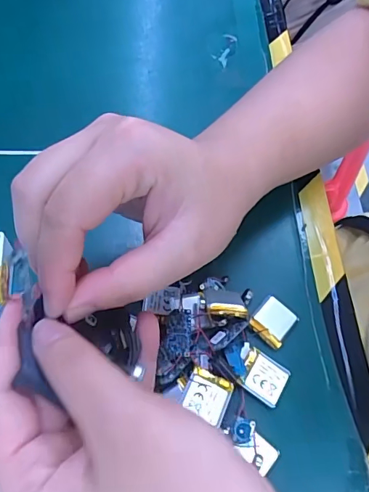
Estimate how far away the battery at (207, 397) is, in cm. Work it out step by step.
Opposite edges: (185, 386), (227, 406)
Actual size ≈ 2.3 cm
Size in pixels = √((227 - 185)² + (406 - 386)²) = 47 px
Focal length ≈ 430 px
Distance = focal length · actual size / size in pixels = 430 · 2.3 / 47 = 21.0 cm
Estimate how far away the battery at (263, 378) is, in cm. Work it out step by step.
Opposite edges: (244, 363), (283, 390)
Actual size ≈ 2.5 cm
Size in pixels = √((283 - 244)² + (390 - 363)²) = 47 px
Distance = focal length · actual size / size in pixels = 430 · 2.5 / 47 = 22.9 cm
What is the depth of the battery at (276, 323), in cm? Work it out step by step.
Opposite edges: (251, 316), (282, 343)
Actual size ≈ 2.3 cm
Size in pixels = √((282 - 251)² + (343 - 316)²) = 41 px
Distance = focal length · actual size / size in pixels = 430 · 2.3 / 41 = 24.1 cm
